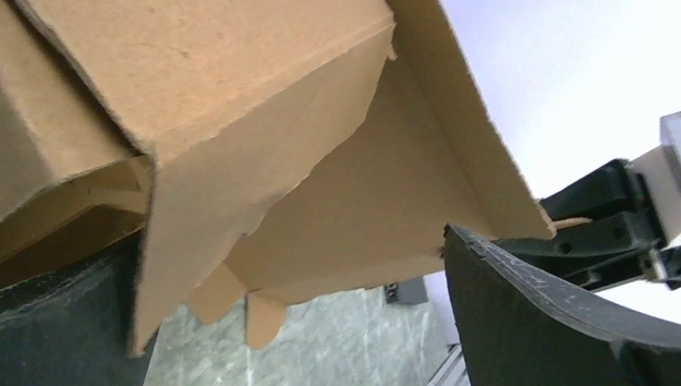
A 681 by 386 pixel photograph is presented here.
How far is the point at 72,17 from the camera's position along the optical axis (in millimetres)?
81

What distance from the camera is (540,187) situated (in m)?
0.81

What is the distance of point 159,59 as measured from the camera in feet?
0.31

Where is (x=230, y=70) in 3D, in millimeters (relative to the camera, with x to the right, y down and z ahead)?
(-26, -29, 111)

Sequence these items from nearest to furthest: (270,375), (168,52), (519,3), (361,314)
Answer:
(168,52) → (270,375) → (361,314) → (519,3)

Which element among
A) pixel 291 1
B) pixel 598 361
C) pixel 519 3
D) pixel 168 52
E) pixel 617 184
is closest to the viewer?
pixel 598 361

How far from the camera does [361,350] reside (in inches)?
24.04

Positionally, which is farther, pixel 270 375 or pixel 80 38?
pixel 270 375

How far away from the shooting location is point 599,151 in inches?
30.09

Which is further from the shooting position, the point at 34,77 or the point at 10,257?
the point at 10,257

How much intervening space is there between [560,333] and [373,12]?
170mm

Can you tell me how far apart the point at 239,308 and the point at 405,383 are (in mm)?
333

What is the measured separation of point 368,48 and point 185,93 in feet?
0.39

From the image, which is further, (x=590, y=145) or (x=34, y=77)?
(x=590, y=145)

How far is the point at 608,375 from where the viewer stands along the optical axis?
0.06 metres

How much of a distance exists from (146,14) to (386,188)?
23.4cm

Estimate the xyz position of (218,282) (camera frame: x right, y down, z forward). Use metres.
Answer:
(-0.113, 0.083, 0.435)

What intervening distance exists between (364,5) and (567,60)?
0.69 meters

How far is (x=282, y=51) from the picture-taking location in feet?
0.44

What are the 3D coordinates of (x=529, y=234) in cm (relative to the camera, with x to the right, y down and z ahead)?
(11.7, 2.6, 29.7)

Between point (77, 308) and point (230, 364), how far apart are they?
1.188ft

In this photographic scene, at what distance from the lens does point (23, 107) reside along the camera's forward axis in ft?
0.23

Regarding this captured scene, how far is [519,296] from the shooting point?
0.300 feet
